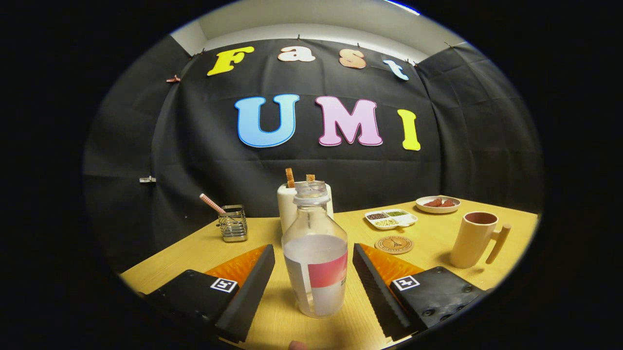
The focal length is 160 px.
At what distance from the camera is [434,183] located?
93.8 cm

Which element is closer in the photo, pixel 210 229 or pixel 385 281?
pixel 385 281

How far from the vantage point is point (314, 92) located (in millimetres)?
719

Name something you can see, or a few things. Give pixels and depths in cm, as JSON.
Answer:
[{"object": "bottle", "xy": [315, 253], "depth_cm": 11.6}, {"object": "table", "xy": [438, 243], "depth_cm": 27.1}, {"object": "coaster", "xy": [394, 244], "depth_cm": 30.8}]

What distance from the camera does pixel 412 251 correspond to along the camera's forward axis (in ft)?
0.88

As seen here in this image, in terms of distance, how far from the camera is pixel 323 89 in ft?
2.40

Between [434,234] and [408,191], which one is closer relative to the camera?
[434,234]

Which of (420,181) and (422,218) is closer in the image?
(422,218)

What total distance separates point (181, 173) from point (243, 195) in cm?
37.4

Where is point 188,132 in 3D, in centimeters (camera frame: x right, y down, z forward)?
(-65.3, -28.7, 58.2)

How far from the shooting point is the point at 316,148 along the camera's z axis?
725mm

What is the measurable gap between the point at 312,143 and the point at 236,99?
479 mm

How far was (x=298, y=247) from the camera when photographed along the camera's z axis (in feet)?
0.39

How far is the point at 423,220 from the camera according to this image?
1.412 feet

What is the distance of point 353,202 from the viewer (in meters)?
0.77

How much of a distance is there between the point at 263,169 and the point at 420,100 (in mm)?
1305

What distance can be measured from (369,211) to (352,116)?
55.0cm

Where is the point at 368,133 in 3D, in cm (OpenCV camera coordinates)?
(28.2, -29.3, 78.5)
